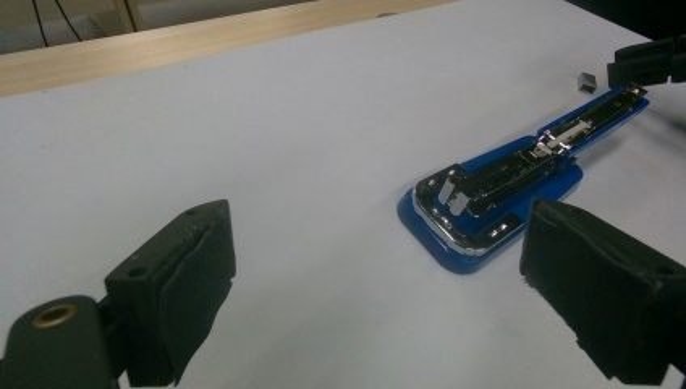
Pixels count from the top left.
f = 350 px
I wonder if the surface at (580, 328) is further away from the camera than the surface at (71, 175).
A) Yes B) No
B) No
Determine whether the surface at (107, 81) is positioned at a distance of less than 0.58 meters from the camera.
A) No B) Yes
B) Yes
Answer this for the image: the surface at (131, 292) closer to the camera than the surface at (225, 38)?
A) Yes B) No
A) Yes
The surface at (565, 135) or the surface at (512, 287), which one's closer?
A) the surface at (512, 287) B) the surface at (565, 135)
A) the surface at (512, 287)
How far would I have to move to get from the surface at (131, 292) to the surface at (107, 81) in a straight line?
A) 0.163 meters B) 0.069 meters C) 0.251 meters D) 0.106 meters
C) 0.251 meters
